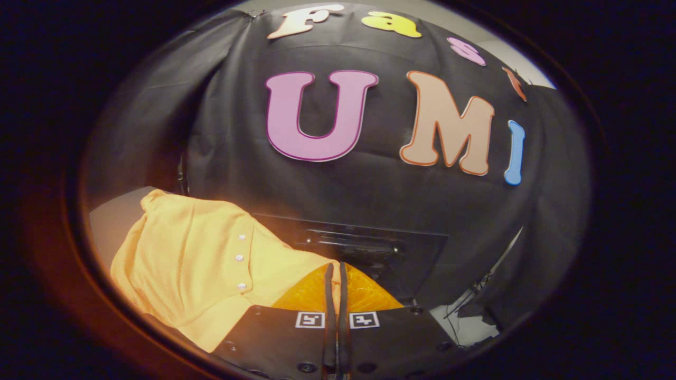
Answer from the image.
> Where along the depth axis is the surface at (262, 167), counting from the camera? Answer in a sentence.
Looking through the camera, the surface at (262, 167) is about 46.4cm away.
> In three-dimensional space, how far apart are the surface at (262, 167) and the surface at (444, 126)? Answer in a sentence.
A string stretched from the surface at (262, 167) to the surface at (444, 126) would measure 51.9cm.
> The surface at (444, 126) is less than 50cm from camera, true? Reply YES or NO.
YES.
